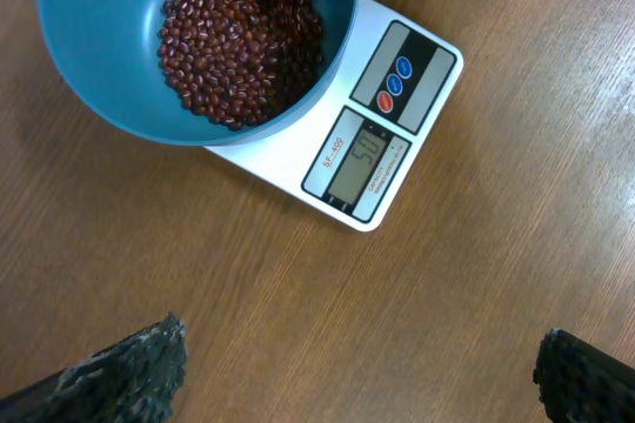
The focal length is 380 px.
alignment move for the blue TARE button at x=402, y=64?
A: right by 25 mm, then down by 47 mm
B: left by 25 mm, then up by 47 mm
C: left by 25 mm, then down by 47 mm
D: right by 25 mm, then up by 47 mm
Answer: D
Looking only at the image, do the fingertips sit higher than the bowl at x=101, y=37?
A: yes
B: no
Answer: B
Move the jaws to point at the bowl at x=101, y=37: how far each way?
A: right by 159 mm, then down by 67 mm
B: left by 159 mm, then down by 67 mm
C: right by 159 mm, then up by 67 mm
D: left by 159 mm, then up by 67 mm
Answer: D
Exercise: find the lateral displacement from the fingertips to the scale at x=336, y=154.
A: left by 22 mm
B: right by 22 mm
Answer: A
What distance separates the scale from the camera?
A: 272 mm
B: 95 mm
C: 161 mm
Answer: A
